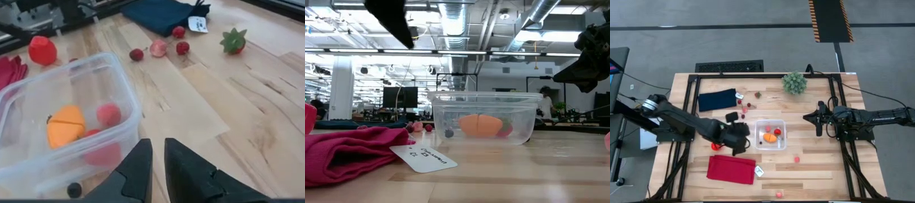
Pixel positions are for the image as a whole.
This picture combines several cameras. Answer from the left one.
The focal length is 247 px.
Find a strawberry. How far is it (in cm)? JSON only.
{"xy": [234, 40], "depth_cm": 37.1}
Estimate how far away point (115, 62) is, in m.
0.315
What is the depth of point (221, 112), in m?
0.299
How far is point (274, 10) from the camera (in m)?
0.462
